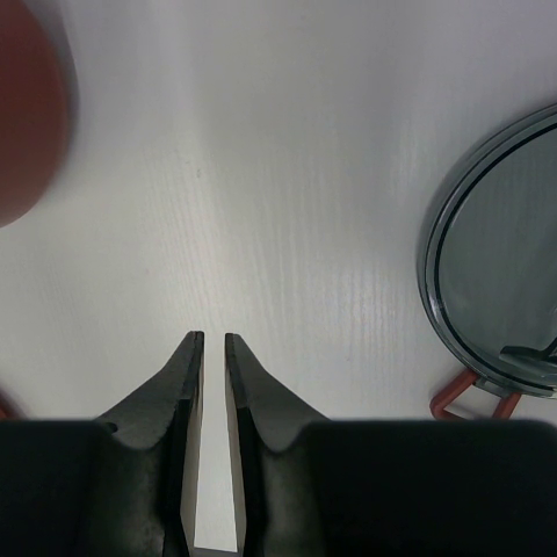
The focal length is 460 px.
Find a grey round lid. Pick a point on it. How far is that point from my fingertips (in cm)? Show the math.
Where the fingertips would meet: pixel (212, 342), depth ≈ 14.9 cm
Grey round lid: pixel (504, 243), depth ≈ 20.8 cm
Ahead = object depth - fingertip depth = 20.8 - 14.9 = 5.9 cm
Right of the fingertips ≈ 13.4 cm
Down from the fingertips ≈ -3.8 cm
Straight-line distance = sqrt(ahead^2 + right^2 + down^2) = sqrt(5.9^2 + 13.4^2 + (-3.8)^2) = 15.1 cm
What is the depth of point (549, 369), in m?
0.218
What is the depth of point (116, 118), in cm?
24.2
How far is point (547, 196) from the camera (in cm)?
19.8
